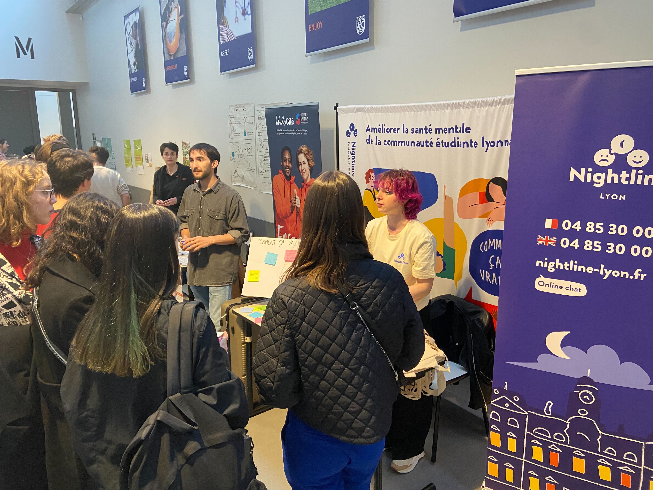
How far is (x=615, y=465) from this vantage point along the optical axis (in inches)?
66.1

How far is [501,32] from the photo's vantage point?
2.38 metres

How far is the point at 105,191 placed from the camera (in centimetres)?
430

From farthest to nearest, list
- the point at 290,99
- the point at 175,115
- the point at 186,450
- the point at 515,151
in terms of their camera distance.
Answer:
the point at 175,115
the point at 290,99
the point at 515,151
the point at 186,450

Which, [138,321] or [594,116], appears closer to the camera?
[138,321]

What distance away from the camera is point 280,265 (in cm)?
291

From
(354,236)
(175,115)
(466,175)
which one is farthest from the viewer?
(175,115)

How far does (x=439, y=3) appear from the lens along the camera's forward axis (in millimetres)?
2670

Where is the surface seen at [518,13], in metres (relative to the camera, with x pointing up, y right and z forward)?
(1.19, 0.98, 2.29)

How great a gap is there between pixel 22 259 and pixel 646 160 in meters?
2.20

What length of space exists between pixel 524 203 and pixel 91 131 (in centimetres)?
938

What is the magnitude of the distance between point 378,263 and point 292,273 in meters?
0.27

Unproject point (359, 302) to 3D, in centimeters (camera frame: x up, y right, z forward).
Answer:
(-17, 10, 135)

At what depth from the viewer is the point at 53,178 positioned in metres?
2.34

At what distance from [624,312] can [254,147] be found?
11.8 ft

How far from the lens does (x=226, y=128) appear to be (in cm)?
491

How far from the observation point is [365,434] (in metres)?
1.38

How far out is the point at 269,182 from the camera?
436cm

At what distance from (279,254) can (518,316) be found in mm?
1581

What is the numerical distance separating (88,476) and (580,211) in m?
1.86

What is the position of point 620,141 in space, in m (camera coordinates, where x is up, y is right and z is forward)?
(0.35, 1.00, 1.51)

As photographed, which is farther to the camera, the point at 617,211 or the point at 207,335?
the point at 617,211

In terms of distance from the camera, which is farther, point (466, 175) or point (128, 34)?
point (128, 34)
